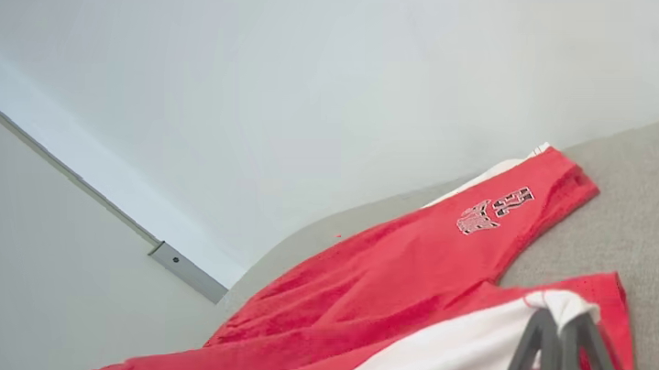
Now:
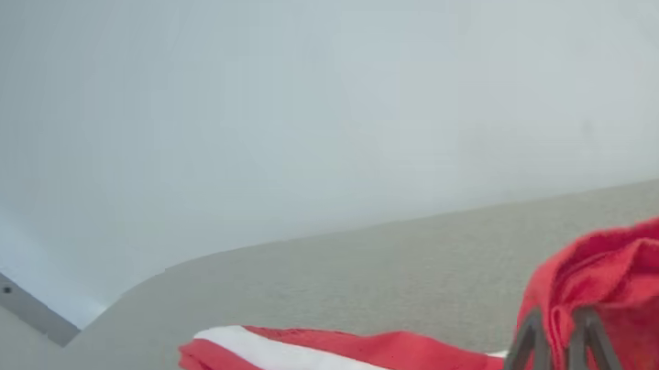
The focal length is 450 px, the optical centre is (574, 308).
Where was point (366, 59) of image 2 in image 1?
[460, 12]
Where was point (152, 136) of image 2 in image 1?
[280, 105]
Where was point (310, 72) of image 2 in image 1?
[411, 30]
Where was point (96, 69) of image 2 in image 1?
[232, 47]
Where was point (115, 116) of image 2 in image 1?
[249, 90]
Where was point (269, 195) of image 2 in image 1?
[378, 154]
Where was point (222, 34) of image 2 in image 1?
[335, 2]
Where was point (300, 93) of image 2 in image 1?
[403, 52]
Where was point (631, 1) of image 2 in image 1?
out of view
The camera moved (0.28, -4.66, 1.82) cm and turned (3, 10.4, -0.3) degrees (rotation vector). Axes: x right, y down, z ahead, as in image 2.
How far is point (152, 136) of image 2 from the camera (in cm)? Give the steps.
In image 1: (280, 105)
Lens distortion: too large to triangulate
Estimated depth ~ 56.7 cm
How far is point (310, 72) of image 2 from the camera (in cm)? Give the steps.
In image 1: (411, 30)
Lens distortion: small
With the camera's turn undone = (411, 30) rotated by (-3, -10.4, 0.3) degrees = (320, 38)
Parallax in y = 38 - 72 = -34 px
Pixels from centre = 38 - 308 = -270 px
Depth = (focal length * move down - pixels from centre * move ahead) / parallax = (450 * (-4.66) - (-270) * 1.82) / (-34) = (-2097 - (-491.4)) / (-34) = -1605.6 / (-34) = 47.2 cm
